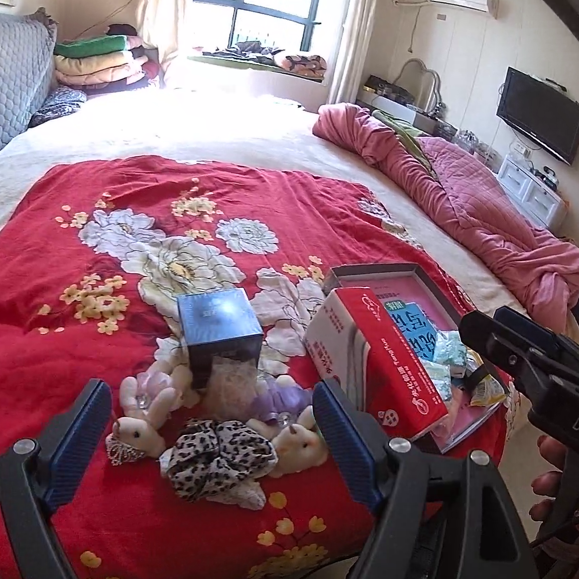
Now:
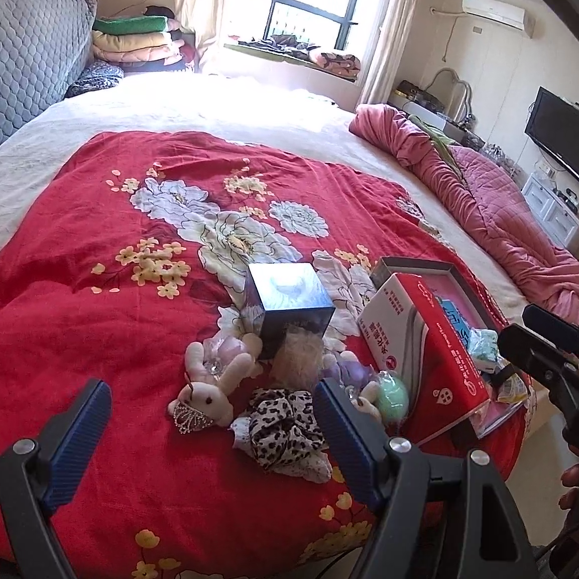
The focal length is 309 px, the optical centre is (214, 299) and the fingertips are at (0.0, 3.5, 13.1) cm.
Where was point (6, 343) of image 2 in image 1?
out of view
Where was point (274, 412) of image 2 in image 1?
[190, 447]
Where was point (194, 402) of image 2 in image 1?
[123, 437]
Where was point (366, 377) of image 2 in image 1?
[303, 402]
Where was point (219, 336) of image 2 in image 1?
[150, 370]
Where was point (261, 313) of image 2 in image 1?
[186, 347]
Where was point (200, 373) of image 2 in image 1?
[131, 407]
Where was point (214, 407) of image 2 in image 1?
[142, 440]
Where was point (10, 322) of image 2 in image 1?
out of view
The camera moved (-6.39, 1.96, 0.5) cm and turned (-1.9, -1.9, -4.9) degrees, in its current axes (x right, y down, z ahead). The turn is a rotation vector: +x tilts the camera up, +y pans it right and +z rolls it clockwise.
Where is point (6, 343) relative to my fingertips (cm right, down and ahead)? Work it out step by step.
Match in image 1: out of view, so can't triangulate
Estimated depth ≈ 24.9 cm
Right of the camera ≈ -20.3 cm
Down from the camera ≈ 4.2 cm
From the fingertips = (right, down, depth) − fingertips = (-20.3, 4.2, 24.9) − (0.0, 3.5, 13.1) = (-20.3, 0.7, 11.8) cm
Between the fingers? no
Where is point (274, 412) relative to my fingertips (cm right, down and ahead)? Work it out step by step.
Match in image 1: (190, 447)
Lens distortion: too large to triangulate
Estimated depth ≈ 21.4 cm
Right of the camera ≈ 4.4 cm
Down from the camera ≈ 8.3 cm
From the fingertips = (right, down, depth) − fingertips = (4.4, 8.3, 21.4) − (0.0, 3.5, 13.1) = (4.4, 4.8, 8.3) cm
Between the fingers? no
